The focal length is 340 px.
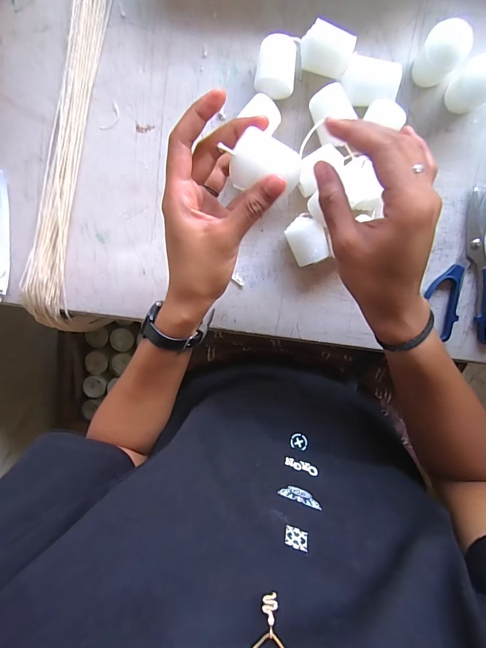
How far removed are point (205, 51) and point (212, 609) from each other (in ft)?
1.515

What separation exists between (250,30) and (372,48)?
126 millimetres

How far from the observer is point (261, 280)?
0.386 meters

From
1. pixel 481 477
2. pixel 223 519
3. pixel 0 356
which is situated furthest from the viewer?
pixel 0 356

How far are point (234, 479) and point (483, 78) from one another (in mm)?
405

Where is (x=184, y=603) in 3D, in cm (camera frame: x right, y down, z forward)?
(-2.9, 13.7, 16.7)

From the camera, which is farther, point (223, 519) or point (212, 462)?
point (212, 462)

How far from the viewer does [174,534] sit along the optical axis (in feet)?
0.659

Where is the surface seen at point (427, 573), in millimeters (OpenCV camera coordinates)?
(105, 142, 193)

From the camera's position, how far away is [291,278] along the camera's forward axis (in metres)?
0.384

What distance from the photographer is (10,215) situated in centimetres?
38.6

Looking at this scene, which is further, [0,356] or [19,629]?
[0,356]

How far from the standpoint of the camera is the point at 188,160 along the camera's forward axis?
248mm

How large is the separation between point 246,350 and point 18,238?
1.016ft

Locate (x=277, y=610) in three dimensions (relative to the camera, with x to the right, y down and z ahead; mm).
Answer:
(17, 138, 164)

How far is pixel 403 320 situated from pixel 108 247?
0.316 metres

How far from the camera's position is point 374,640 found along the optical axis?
0.150 metres

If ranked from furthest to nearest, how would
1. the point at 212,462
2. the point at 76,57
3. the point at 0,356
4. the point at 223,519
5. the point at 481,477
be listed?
1. the point at 0,356
2. the point at 76,57
3. the point at 481,477
4. the point at 212,462
5. the point at 223,519

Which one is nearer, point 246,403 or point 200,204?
point 200,204

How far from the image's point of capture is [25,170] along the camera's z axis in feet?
1.241

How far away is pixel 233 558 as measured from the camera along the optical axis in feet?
0.616

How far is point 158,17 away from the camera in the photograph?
0.349 metres

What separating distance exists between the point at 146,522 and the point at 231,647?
0.083 metres
